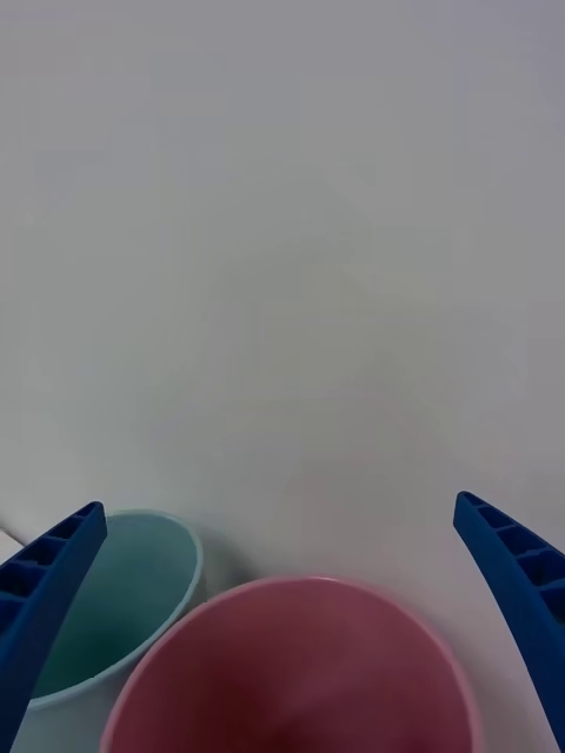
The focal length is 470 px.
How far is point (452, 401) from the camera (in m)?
0.216
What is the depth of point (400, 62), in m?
0.182
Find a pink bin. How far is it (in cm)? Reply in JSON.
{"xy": [300, 665], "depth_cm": 29.4}
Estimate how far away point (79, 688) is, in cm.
23.4
